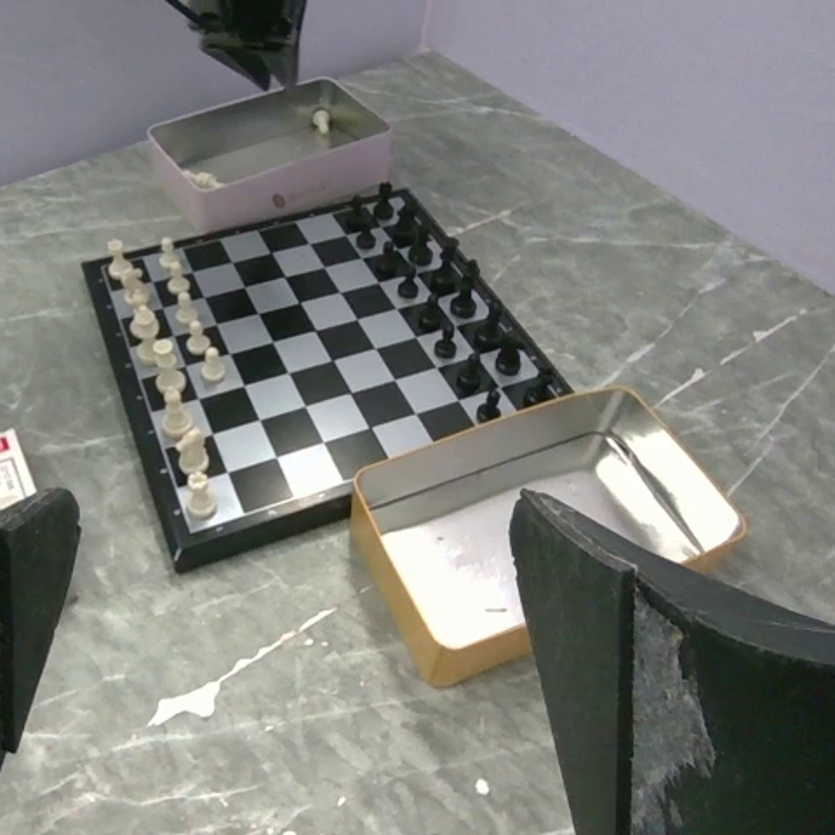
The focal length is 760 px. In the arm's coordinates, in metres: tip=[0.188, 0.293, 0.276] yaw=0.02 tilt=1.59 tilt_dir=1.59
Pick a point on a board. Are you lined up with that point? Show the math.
Board: at (336, 395)
Spot straight below the gripper: (297, 830)
Gap right in the image ≈ 0.020 m
Gap up in the image ≈ 0.255 m
Image right, in the arm's axes = (cos(yaw), sin(yaw)) = (cos(0.02), sin(0.02)) = (1.000, 0.020)
Image up, in the arm's axes = (-sin(yaw), cos(yaw)) = (-0.020, 1.000)
Move = gap right * image right + gap up * image up = 0.020 * (1.000, 0.020) + 0.255 * (-0.020, 1.000) = (0.015, 0.255) m
New position = tip + move = (0.188, 0.293) + (0.015, 0.255) = (0.203, 0.548) m
Distance to move = sqrt(0.015^2 + 0.255^2) = 0.255 m
Lined up (within 0.02 m)? 0.255 >= 0.02, so no
